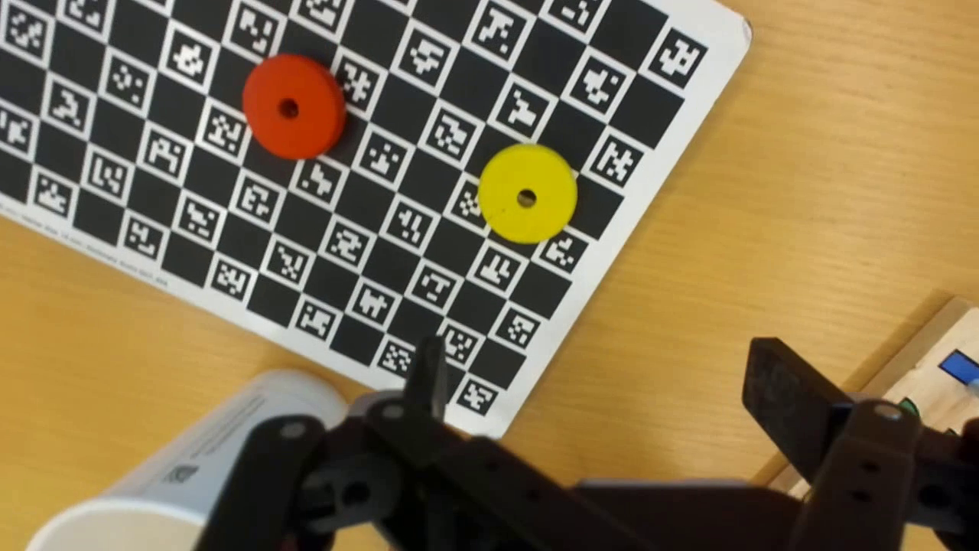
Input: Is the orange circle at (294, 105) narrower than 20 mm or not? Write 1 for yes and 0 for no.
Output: 0
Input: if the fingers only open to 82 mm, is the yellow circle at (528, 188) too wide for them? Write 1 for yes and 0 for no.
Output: 0
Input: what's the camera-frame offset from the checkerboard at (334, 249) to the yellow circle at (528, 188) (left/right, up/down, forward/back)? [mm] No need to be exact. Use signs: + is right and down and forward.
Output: (79, -21, -27)
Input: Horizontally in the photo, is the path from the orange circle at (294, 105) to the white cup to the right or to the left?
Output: left
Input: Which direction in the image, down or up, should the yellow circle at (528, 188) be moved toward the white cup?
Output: down
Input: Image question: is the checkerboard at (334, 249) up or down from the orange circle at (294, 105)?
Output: down
